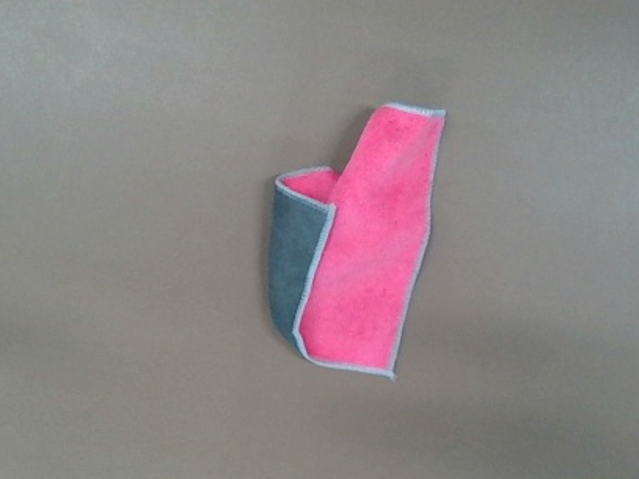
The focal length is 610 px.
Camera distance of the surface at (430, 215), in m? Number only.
0.540
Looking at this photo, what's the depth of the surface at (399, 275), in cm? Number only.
54.0
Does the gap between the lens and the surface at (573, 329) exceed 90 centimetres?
no
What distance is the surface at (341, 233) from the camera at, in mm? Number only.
512
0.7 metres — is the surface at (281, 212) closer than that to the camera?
yes
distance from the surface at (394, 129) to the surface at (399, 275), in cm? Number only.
12.7
